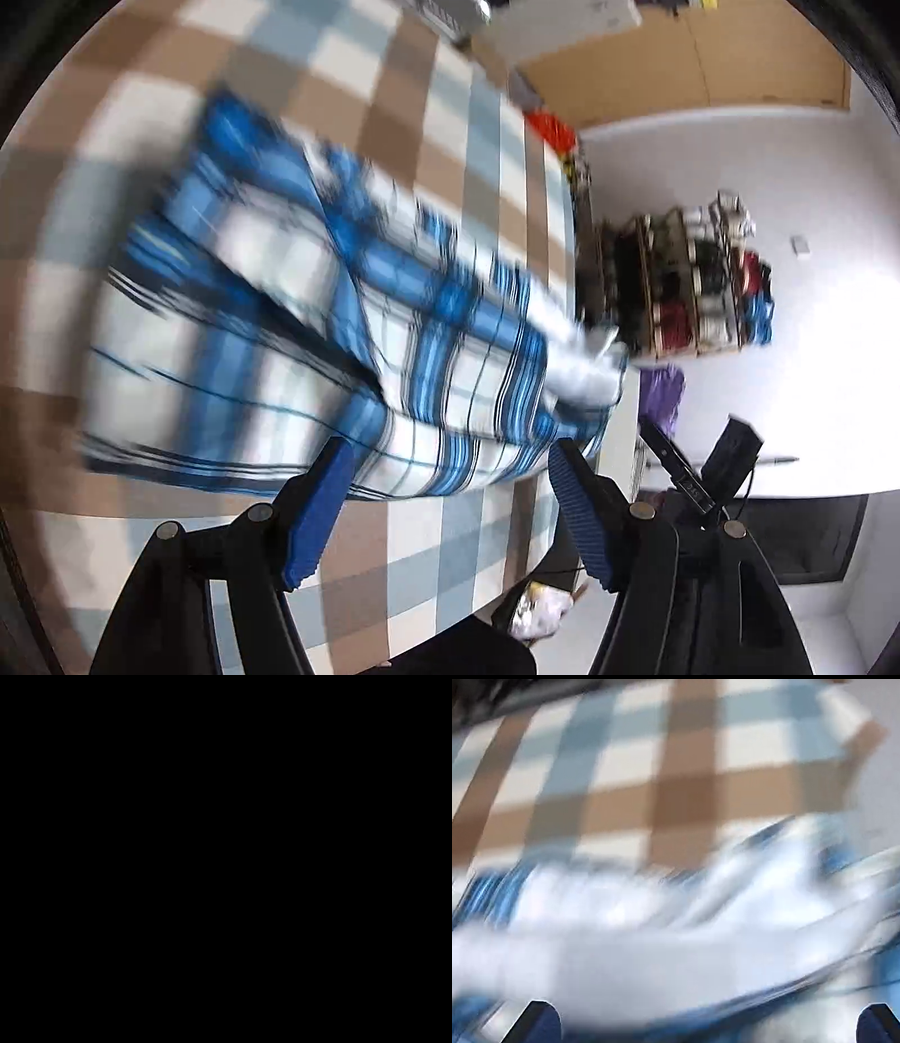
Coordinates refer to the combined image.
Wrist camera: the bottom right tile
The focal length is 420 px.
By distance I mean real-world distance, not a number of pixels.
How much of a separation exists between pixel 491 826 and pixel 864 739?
42.9 centimetres

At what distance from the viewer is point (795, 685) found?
414mm

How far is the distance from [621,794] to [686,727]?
4.06 inches

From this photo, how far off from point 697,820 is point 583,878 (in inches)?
3.94

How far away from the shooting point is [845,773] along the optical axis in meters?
0.335

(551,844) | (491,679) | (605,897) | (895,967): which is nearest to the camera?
(895,967)

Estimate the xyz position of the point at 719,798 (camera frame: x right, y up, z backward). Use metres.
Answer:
(0.035, 0.051, -0.338)

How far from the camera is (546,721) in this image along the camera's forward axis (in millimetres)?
492

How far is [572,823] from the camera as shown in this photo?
365mm

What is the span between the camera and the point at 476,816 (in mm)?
422

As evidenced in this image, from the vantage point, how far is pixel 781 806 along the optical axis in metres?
0.318

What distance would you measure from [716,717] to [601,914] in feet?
0.794

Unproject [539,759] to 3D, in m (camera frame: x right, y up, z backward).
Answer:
(-0.154, 0.115, -0.443)

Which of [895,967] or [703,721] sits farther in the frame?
[703,721]

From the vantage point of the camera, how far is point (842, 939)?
20.1cm

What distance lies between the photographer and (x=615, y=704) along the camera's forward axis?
1.533 ft

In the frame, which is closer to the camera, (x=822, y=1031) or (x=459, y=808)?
(x=822, y=1031)
